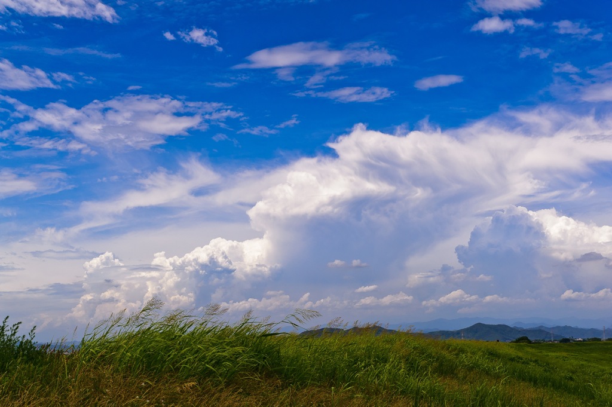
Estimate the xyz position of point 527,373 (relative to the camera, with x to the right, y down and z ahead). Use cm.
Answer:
(974, 749, 2005)

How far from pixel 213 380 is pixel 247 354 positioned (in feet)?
4.06

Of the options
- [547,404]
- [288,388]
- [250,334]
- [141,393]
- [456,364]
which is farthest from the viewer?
[456,364]

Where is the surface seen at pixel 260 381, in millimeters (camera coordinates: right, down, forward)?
(-929, 3653, 9383)

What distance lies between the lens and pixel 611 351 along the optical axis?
47.4 metres

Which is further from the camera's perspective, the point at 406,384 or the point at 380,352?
the point at 380,352

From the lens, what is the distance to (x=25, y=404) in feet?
21.8

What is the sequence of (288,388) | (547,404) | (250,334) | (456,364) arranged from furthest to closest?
(456,364), (547,404), (250,334), (288,388)

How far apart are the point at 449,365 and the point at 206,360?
10767mm

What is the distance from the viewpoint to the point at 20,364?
8062 millimetres

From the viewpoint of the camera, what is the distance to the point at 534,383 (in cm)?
1898

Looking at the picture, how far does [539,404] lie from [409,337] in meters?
7.15

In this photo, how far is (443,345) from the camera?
22.5 metres

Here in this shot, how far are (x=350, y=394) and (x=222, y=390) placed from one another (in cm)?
275

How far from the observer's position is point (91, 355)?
29.1 ft

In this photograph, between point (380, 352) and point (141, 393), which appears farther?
point (380, 352)

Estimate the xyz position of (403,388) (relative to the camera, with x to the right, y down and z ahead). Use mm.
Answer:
(2329, 4402, 10867)

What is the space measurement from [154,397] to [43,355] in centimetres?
293

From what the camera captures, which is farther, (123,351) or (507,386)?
(507,386)

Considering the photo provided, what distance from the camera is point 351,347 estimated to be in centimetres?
1416

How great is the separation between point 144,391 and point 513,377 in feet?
53.5

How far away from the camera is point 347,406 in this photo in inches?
351

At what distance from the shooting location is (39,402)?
6.81 m
